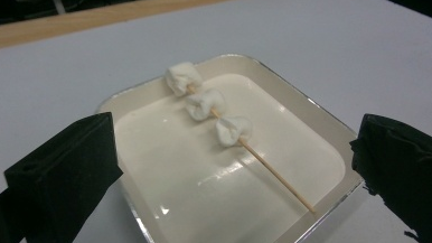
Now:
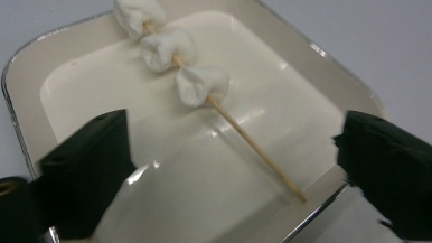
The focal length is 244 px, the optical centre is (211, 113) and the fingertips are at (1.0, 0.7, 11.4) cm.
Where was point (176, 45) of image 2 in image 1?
[213, 101]
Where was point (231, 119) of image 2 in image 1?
[255, 154]
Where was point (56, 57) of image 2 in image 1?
[122, 109]
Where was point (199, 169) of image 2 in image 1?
[233, 191]
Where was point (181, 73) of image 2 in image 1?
[220, 121]
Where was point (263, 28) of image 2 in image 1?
[272, 88]
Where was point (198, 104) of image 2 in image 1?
[233, 144]
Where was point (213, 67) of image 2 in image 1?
[240, 117]
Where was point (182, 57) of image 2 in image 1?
[217, 110]
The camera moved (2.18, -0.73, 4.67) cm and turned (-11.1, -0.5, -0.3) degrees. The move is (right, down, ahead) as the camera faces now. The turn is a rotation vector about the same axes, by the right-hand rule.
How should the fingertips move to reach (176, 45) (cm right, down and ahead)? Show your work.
Same point in image 1: (213, 101)
Lens distortion: small
Corrected for the turn = (213, 101) rotated by (11.1, 0.5, 0.3) degrees = (215, 53)
Disparity in x = 215 - 176 = 39 px
Pixels from centre = 215 - 211 = 4 px
Depth = (focal length * move right - pixels from centre * move ahead) / disparity = (244 * 2.18 - 4 * 4.67) / 39 = (531.92 - 18.68) / 39 = 513.24 / 39 = 13.2 cm
Right of the camera = (x - centre x) * depth / focal length = (176 - 211) * 13.2 / 244 = -1.9 cm
Down from the camera = (y - centre y) * depth / focal length = (45 - 113) * 13.2 / 244 = -3.7 cm
From the fingertips = (right, down, depth) - fingertips = (-1.9, -3.7, 13.2) - (1.0, 0.7, 11.4) = (-2.9, -4.4, 1.8) cm
Would closing now pinch that exact spot? no
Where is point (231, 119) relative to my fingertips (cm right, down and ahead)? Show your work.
Same point in image 1: (255, 154)
Lens distortion: small
Corrected for the turn = (255, 154) rotated by (11.1, 0.5, 0.3) degrees = (257, 107)
Disparity in x = 257 - 231 = 26 px
Pixels from centre = 257 - 211 = 46 px
Depth = (focal length * move right - pixels from centre * move ahead) / disparity = (244 * 2.18 - 46 * 4.67) / 26 = (531.92 - 214.82) / 26 = 317.1 / 26 = 12.2 cm
Right of the camera = (x - centre x) * depth / focal length = (231 - 211) * 12.2 / 244 = 1.0 cm
Down from the camera = (y - centre y) * depth / focal length = (119 - 113) * 12.2 / 244 = 0.3 cm
From the fingertips = (right, down, depth) - fingertips = (1.0, 0.3, 12.2) - (1.0, 0.7, 11.4) = (0.0, -0.4, 0.8) cm
Would closing now pinch that exact spot? maybe
